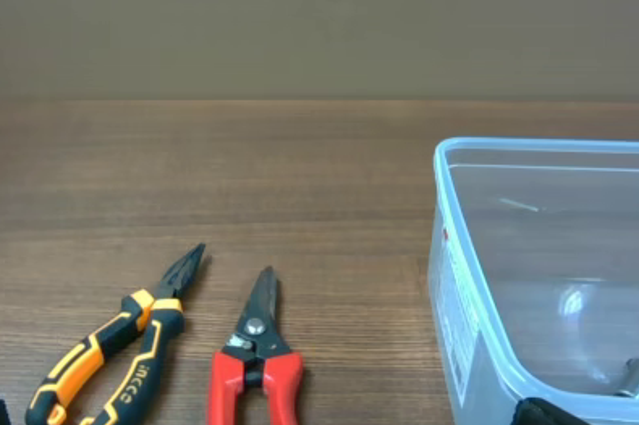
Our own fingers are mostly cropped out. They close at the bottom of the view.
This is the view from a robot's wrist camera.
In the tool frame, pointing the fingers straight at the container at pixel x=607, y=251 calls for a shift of 0.217 m right and 0.082 m down.
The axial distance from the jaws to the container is 0.224 m.
